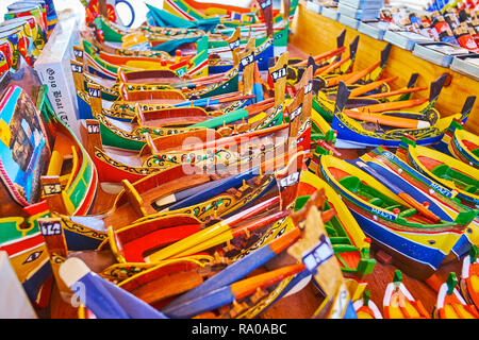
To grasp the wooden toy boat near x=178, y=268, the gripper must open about 66 mm.
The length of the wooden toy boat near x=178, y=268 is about 197 mm.
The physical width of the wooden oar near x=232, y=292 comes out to 12 mm.
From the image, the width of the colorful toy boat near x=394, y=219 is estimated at 57 mm.
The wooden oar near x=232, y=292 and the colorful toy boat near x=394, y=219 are 194 mm apart.
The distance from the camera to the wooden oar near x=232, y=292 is 314 mm.
